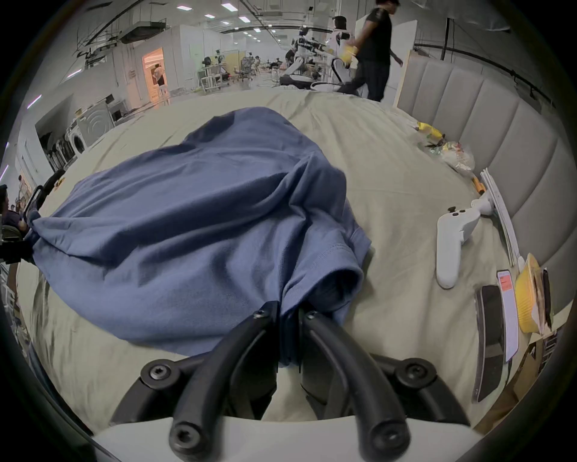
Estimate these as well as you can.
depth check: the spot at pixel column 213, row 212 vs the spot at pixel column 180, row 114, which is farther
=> That would be the spot at pixel column 180, row 114.
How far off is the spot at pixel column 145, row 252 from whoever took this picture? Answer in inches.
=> I'd estimate 5.0 in.
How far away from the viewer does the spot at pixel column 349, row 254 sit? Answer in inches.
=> I'd say 4.4 in.
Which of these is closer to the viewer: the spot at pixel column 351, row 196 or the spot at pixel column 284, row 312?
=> the spot at pixel column 284, row 312
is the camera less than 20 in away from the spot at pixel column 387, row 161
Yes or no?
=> yes
